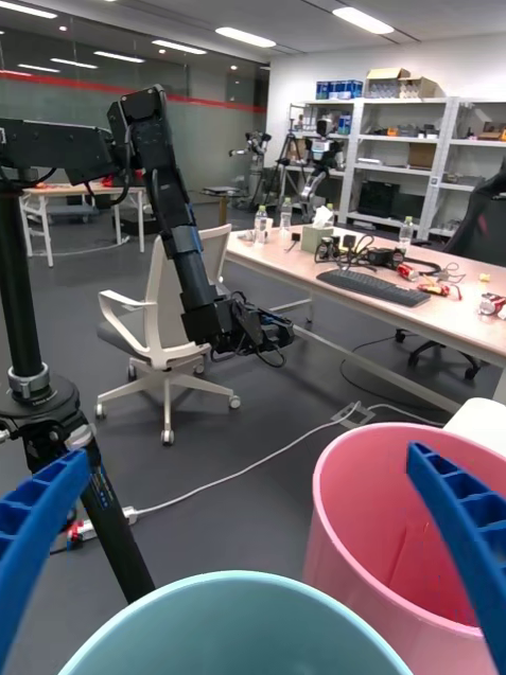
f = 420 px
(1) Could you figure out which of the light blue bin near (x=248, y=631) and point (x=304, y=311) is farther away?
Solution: point (x=304, y=311)
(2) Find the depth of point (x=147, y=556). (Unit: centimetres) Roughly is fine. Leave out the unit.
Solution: 136
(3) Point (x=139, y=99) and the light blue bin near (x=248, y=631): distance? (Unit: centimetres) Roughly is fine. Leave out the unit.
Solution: 45
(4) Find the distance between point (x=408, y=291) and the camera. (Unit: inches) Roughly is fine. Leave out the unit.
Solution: 63
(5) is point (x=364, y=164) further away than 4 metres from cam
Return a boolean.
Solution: True
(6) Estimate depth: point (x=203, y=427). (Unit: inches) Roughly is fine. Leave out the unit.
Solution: 79
